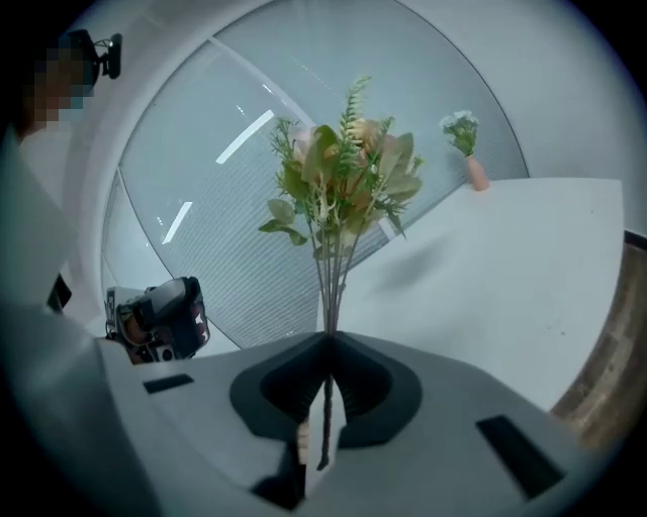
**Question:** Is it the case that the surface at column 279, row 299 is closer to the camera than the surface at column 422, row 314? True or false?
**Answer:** False

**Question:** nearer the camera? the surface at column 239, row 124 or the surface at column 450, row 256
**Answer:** surface at column 450, row 256

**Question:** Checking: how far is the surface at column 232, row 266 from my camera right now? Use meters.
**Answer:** 0.675

